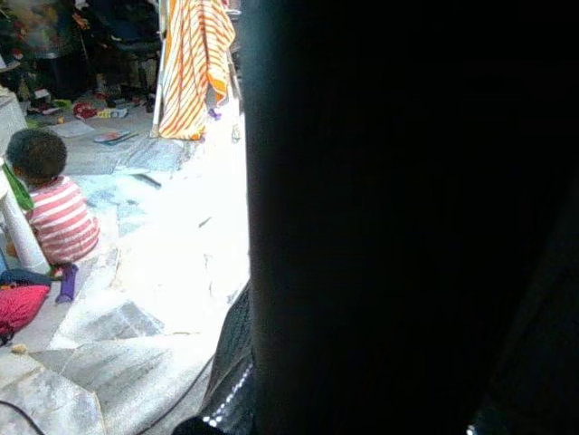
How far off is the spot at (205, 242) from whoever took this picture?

135.5 cm

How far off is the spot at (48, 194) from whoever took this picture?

114.2 cm

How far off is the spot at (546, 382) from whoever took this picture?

6.2 cm

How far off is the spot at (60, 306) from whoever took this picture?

109.7 cm

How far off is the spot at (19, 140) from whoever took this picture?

108.6 cm

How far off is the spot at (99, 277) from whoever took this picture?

119.7 cm

